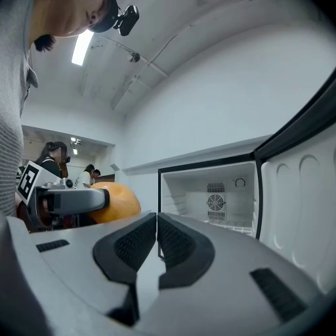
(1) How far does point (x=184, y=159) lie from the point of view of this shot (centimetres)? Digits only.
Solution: 125.8
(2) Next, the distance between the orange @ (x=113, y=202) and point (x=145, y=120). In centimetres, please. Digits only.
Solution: 205.5
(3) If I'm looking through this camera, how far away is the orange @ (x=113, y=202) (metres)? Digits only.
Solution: 0.102
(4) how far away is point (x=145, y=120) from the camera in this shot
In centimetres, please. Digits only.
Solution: 185.3
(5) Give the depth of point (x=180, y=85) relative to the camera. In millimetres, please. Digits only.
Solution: 1281
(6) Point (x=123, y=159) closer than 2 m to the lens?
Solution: No
